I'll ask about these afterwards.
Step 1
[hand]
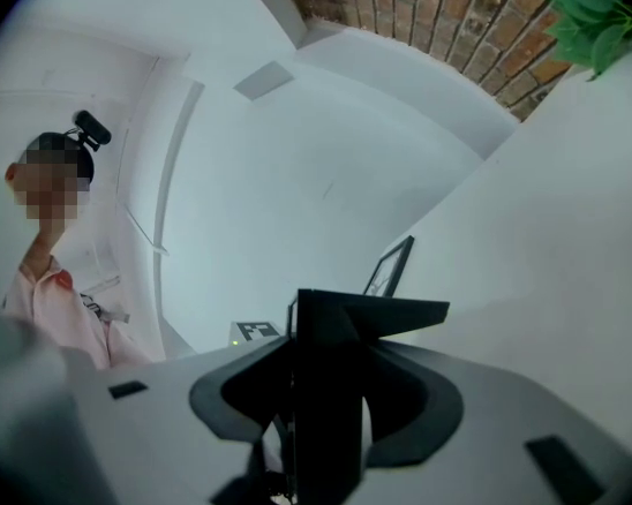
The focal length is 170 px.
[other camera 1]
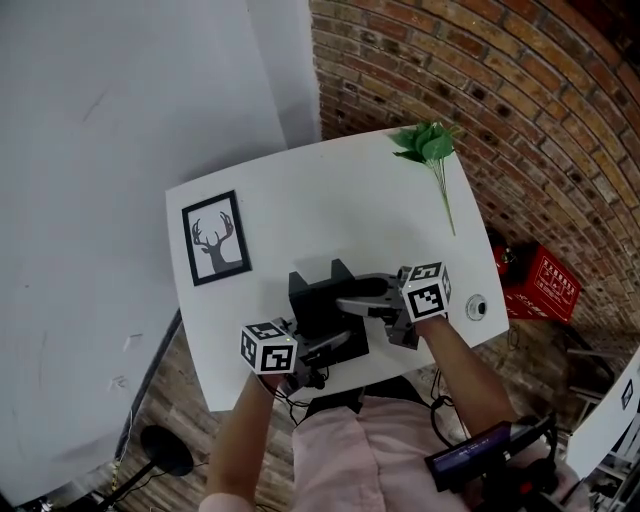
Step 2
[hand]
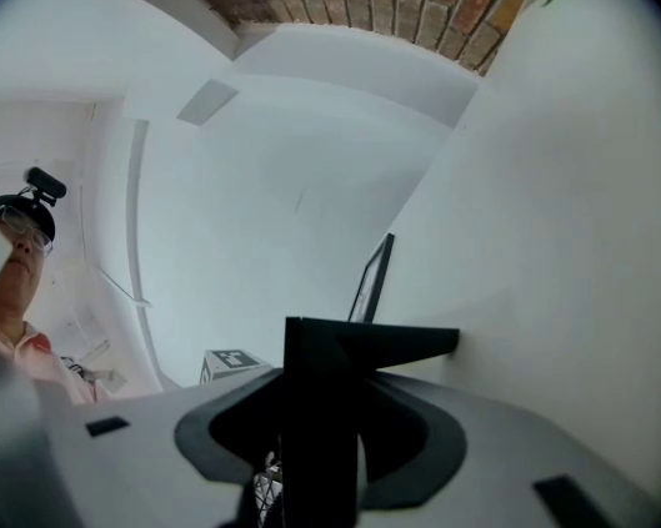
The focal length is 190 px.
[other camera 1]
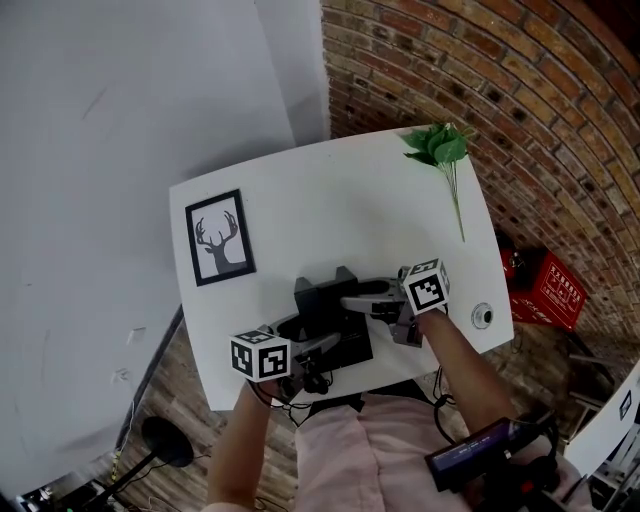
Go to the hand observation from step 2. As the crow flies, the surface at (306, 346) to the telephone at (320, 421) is 4.5 cm.
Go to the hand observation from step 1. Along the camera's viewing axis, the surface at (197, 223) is 97.0 cm out.
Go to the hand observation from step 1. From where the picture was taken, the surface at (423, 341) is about 18.0 cm away.
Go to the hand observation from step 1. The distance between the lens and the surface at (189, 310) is 129.8 cm.
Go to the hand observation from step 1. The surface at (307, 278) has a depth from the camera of 81.9 cm.
